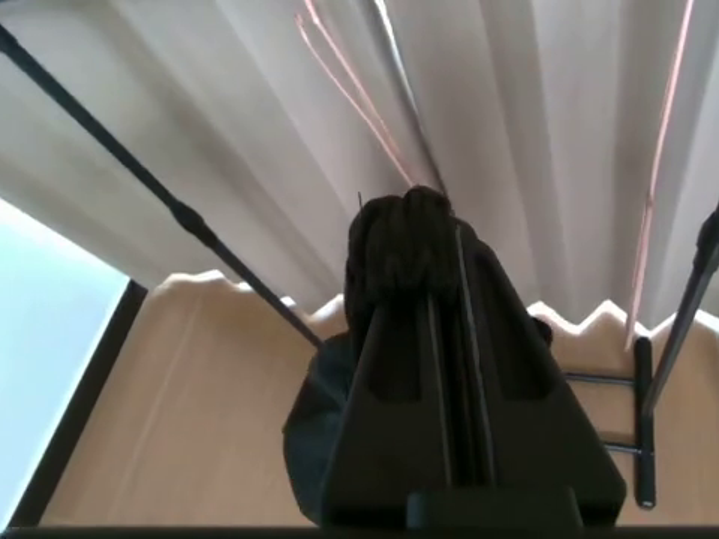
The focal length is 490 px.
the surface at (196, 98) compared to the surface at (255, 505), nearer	the surface at (196, 98)
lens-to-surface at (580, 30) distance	1.9 ft
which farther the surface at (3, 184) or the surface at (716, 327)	the surface at (3, 184)
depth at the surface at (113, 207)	4.6 ft
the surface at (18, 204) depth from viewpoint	5.1 ft
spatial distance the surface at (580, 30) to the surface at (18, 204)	5.3 ft
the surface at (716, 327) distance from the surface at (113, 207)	5.3 ft
